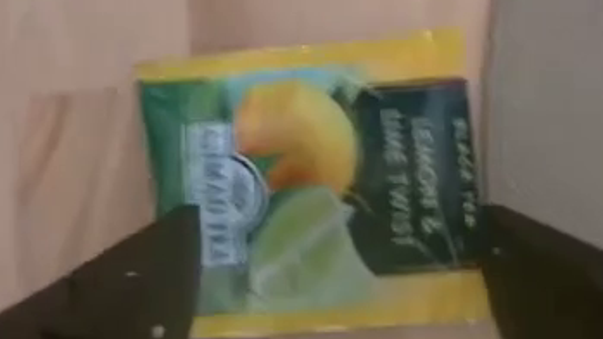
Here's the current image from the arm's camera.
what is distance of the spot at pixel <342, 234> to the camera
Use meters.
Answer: 0.110
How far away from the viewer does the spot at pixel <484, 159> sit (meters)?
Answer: 0.127
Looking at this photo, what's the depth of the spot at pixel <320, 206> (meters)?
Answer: 0.110
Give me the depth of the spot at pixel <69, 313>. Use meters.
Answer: 0.064
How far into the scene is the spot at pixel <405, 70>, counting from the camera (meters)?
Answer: 0.111
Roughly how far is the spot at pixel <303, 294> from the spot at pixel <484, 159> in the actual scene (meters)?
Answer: 0.051
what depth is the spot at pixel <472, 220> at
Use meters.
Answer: 0.109
